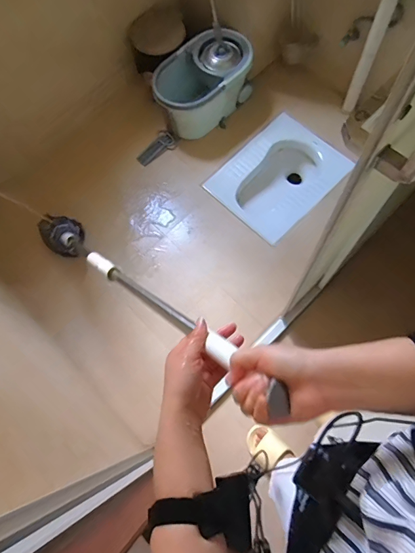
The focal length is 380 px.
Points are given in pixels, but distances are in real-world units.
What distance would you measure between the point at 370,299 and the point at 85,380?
1.280 meters

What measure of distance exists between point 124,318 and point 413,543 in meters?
1.241

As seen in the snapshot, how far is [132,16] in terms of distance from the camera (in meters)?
1.651

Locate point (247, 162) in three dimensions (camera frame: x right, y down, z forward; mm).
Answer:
(168, -481, 1608)

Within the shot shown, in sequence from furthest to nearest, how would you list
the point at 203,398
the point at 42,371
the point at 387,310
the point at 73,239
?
1. the point at 387,310
2. the point at 73,239
3. the point at 42,371
4. the point at 203,398

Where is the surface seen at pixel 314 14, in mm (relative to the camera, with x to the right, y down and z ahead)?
(401, -985, 1435)

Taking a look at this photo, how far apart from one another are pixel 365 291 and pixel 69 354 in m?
1.293

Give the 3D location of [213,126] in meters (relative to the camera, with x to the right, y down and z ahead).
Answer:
(0.025, -0.648, 1.650)

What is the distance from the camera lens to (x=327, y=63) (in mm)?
1574

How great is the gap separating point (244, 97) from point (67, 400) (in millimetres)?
1400

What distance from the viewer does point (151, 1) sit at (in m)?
1.568

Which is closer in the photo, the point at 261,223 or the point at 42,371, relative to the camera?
the point at 42,371

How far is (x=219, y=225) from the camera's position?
154.8cm

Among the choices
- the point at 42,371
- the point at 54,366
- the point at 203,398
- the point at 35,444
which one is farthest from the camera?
the point at 54,366

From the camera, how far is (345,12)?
137.0 centimetres

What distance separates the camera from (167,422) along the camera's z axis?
0.398m

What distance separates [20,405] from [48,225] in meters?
0.811

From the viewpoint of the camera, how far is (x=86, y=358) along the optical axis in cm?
137.6

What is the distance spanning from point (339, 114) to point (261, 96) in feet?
1.168

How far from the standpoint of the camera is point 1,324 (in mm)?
1041

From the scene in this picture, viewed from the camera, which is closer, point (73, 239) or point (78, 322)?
point (73, 239)

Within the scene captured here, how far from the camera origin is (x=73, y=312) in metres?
1.535

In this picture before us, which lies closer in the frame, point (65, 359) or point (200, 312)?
point (65, 359)
